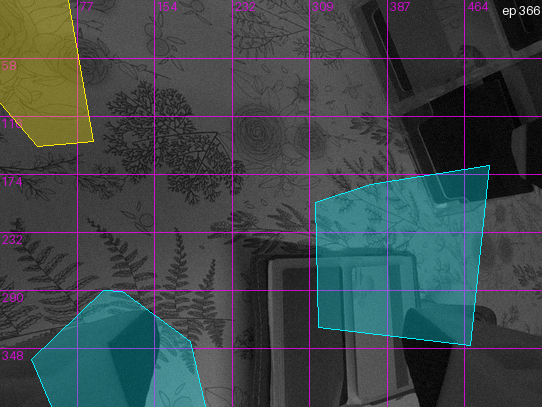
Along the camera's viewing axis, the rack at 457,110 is 0.258 meters out.
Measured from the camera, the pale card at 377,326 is 0.229 meters away.
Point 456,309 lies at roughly 0.255 meters from the camera.
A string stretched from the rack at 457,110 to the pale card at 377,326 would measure 0.178 meters.
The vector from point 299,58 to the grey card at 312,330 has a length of 0.189 meters.
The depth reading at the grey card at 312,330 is 0.197 meters.
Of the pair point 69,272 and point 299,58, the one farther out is point 299,58.
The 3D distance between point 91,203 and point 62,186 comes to 0.015 meters.
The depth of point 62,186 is 0.160 meters.
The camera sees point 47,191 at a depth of 0.156 meters.
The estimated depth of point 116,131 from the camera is 0.175 meters.
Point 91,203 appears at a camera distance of 0.165 meters.
